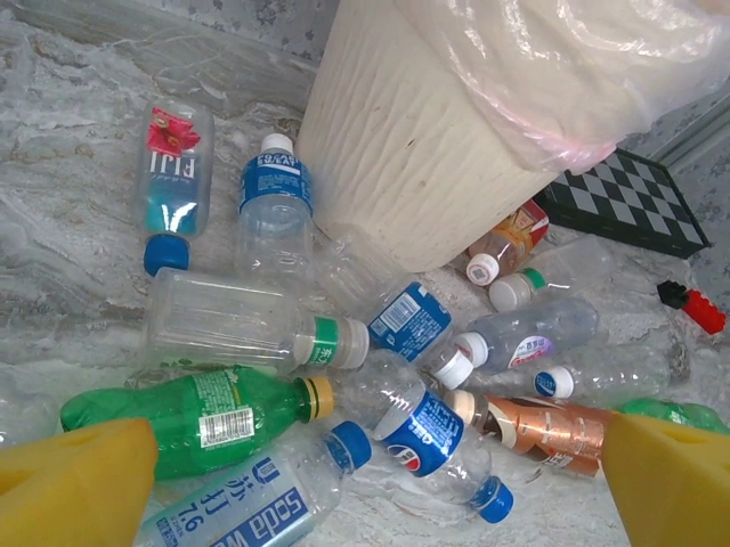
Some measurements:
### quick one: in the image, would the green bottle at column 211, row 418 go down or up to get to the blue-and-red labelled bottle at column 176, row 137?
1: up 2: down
1

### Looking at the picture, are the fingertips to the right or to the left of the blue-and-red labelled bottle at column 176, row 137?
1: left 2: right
2

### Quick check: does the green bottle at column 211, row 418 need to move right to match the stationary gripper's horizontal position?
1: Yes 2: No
1

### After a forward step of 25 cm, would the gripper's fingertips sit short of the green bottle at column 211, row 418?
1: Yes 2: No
2

